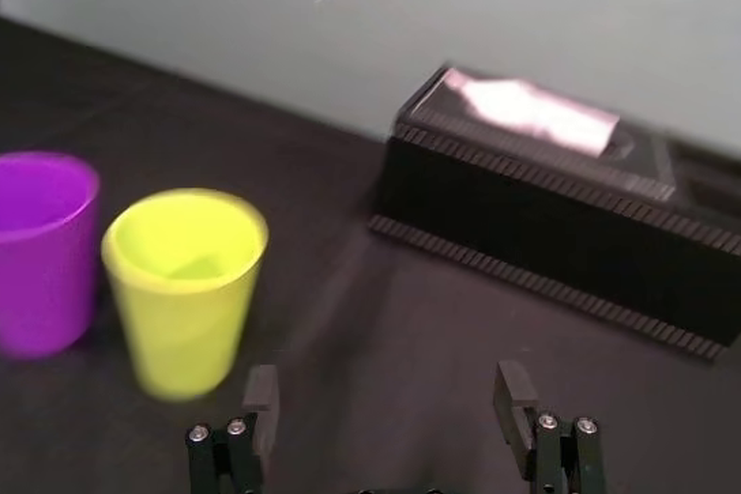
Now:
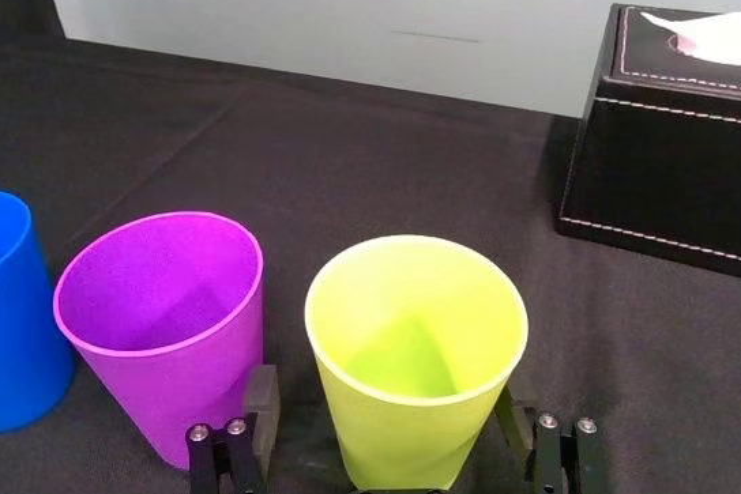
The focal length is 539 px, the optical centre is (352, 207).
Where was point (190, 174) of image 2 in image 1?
[77, 147]
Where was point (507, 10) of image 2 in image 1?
[403, 55]
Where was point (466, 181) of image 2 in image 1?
[310, 185]
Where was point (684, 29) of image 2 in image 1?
[473, 89]
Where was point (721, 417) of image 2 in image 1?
[430, 368]
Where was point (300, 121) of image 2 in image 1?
[188, 119]
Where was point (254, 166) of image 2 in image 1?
[135, 149]
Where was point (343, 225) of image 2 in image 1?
hidden
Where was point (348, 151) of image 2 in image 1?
[220, 149]
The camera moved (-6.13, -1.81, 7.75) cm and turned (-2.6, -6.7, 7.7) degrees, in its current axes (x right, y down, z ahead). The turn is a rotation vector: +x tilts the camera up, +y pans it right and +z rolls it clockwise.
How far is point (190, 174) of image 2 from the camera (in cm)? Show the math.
Same point in image 1: (77, 147)
Lens distortion: small
Corrected for the turn = (77, 147) rotated by (2.6, 6.7, -7.7) degrees = (144, 157)
Shift in x = 144 - 190 = -46 px
Pixels from centre = 144 - 352 = -208 px
Depth = (focal length * move right - pixels from centre * move ahead) / shift = (539 * (-6.13) - (-208) * 7.75) / (-46) = (-3304.07 - (-1612)) / (-46) = -1692.07 / (-46) = 36.8 cm
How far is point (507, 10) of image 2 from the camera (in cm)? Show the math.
Same point in image 1: (403, 55)
Lens distortion: small
Corrected for the turn = (403, 55) rotated by (2.6, 6.7, -7.7) degrees = (445, 16)
Shift in x = 445 - 507 = -62 px
Pixels from centre = 445 - 352 = 93 px
Depth = (focal length * move right - pixels from centre * move ahead) / shift = (539 * (-6.13) - 93 * 7.75) / (-62) = (-3304.07 - 720.75) / (-62) = -4024.82 / (-62) = 64.9 cm
